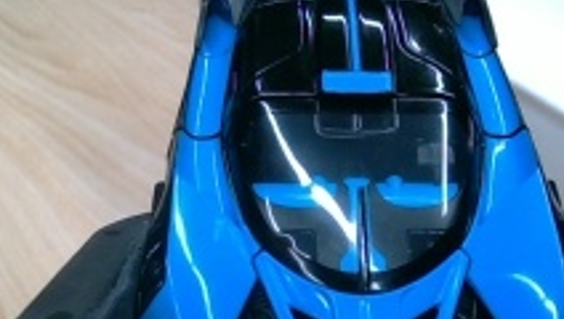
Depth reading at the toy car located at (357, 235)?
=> 7.1 cm.
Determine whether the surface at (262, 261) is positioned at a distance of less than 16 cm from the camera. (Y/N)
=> Y.
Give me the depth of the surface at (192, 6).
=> 54.3 cm.
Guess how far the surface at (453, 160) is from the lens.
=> 7.6 cm.
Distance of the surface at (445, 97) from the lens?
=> 8.0 cm.
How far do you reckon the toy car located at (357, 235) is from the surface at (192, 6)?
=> 50.2 cm.
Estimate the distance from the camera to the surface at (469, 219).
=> 7.3 cm.
